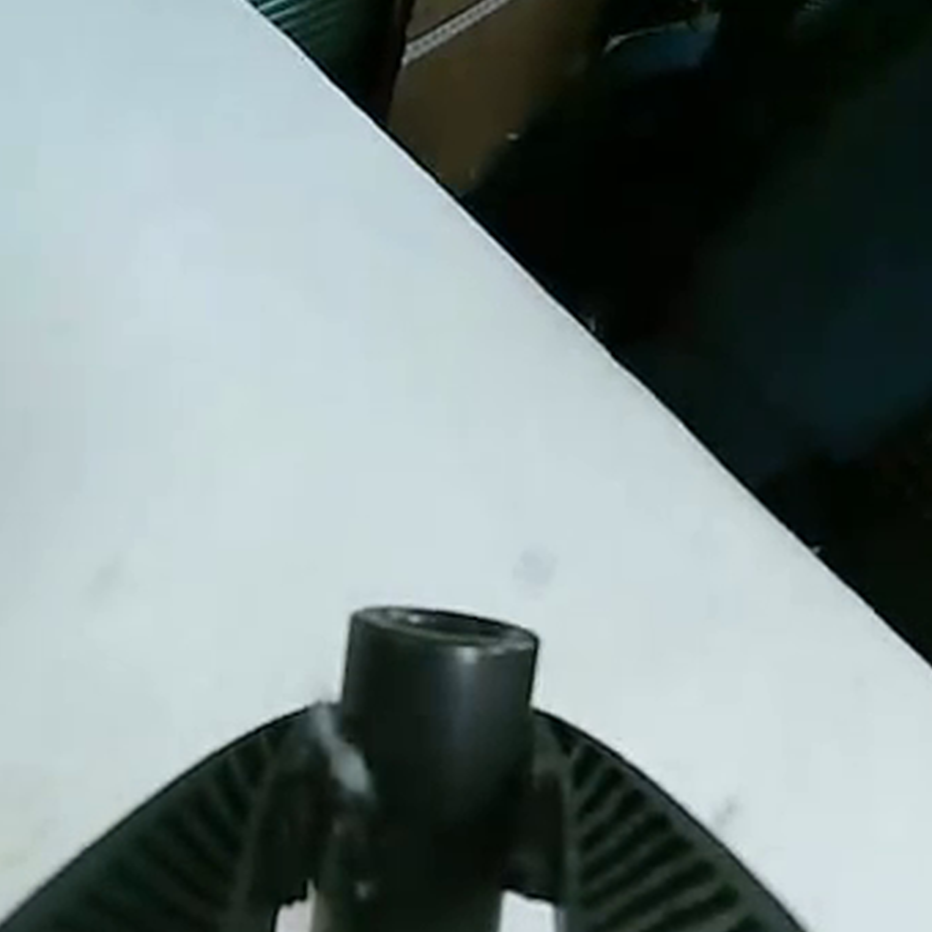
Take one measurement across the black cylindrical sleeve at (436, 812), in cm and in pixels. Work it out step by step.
Actual size ≈ 1.9 cm
Edge pixels: (341, 810), (527, 815)
Size in pixels = √((527 - 341)² + (815 - 810)²) = 186 px
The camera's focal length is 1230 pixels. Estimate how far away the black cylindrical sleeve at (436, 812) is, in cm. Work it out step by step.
Depth = focal length · actual size / size in pixels = 1230 · 1.9 / 186 = 12.6 cm
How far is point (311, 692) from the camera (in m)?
0.388
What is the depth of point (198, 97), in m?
0.466
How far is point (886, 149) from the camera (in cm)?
54.3
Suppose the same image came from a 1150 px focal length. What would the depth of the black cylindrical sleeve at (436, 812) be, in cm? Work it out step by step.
Depth = focal length · actual size / size in pixels = 1150 · 1.9 / 186 = 11.7 cm
